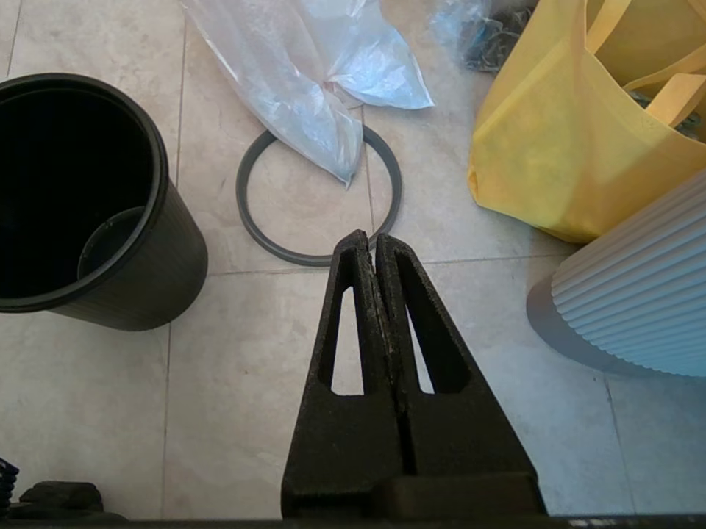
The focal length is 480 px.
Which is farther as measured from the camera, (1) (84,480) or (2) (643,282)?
(1) (84,480)

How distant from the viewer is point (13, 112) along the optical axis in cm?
49.7

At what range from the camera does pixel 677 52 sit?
489 mm

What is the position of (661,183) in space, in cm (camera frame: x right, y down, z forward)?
(30.2, -8.0, 47.3)

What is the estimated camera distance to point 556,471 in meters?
0.635

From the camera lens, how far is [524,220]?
2.240 ft

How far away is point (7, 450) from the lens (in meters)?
0.611

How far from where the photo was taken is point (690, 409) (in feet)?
2.203

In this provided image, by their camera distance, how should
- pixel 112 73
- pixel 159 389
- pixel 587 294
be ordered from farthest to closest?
1. pixel 112 73
2. pixel 159 389
3. pixel 587 294

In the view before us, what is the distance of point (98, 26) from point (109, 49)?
2.42 inches

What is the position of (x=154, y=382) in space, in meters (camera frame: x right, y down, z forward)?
(-0.276, 0.164, 0.646)

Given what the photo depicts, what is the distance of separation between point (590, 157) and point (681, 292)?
0.575ft

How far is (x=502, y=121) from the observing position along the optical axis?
65.3 centimetres

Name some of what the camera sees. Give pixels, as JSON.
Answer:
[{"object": "grey ring", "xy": [254, 221]}]

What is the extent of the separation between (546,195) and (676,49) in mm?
204

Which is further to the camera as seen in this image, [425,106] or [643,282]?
[425,106]

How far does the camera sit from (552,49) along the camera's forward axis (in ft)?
1.776

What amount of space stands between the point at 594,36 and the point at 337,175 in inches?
15.00
